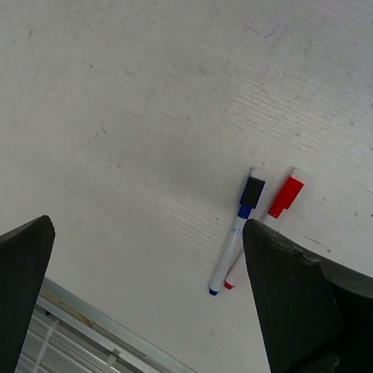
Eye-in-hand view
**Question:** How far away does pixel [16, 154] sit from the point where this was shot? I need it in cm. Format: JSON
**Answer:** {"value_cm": 30.9}

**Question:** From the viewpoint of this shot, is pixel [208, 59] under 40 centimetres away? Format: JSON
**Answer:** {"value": true}

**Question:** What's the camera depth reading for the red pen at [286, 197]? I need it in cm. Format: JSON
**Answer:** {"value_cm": 26.0}

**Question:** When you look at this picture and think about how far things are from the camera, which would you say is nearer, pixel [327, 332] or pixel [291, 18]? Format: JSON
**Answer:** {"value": "pixel [327, 332]"}

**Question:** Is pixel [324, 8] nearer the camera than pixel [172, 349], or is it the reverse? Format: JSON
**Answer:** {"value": "pixel [324, 8]"}

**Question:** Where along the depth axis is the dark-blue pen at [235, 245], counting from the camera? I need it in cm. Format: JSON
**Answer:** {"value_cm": 28.1}

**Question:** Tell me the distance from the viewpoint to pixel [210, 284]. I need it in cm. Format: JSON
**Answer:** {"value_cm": 28.7}

